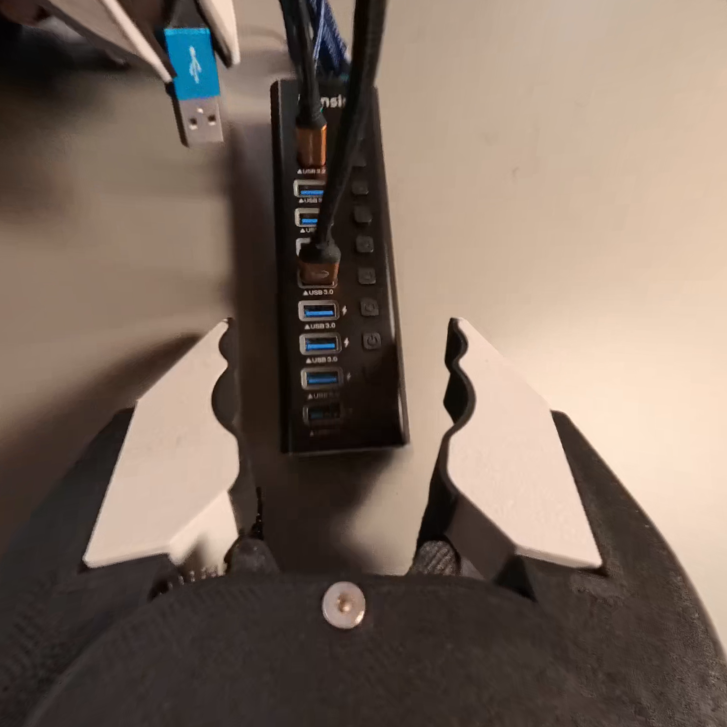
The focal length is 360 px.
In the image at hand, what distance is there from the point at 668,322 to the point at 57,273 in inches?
11.80

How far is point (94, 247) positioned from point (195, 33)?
117 mm

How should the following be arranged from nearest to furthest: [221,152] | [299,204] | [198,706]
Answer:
[198,706] → [299,204] → [221,152]

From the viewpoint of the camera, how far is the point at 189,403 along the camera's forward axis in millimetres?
89

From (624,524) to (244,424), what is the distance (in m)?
0.131

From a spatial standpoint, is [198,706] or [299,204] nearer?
[198,706]

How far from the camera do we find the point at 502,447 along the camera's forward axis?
8.4 centimetres

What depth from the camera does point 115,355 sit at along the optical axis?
153mm

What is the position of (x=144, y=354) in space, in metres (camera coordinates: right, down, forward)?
(-0.098, -0.004, 0.155)

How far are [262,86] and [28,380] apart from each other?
0.187 meters

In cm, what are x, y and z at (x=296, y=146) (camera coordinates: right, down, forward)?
(-3.0, -9.2, 15.0)

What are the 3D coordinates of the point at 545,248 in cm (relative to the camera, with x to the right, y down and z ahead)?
(9.4, -6.1, 19.5)

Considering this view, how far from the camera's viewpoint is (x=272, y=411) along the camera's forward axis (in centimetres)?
15.8

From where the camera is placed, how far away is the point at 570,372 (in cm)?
18.2

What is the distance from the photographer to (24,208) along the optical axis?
16.1 centimetres

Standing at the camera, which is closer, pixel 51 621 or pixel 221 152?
pixel 51 621

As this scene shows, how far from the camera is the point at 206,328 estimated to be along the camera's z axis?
0.530 ft

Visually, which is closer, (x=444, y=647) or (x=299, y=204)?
(x=444, y=647)

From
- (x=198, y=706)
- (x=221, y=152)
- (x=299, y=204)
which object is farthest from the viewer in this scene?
(x=221, y=152)

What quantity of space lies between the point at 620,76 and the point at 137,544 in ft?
1.085

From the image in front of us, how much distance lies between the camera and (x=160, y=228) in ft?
0.551

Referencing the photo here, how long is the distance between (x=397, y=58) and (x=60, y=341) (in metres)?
0.235

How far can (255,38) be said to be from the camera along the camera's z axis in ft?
0.651
